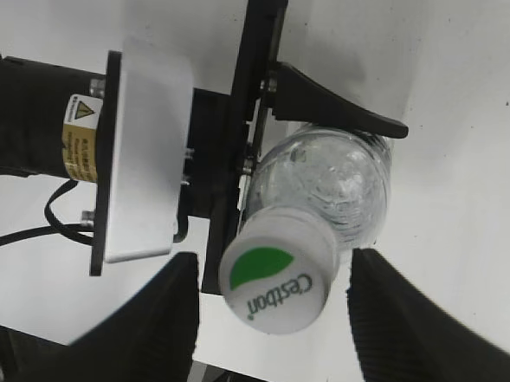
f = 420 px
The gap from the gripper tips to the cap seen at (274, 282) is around 1 millimeter.
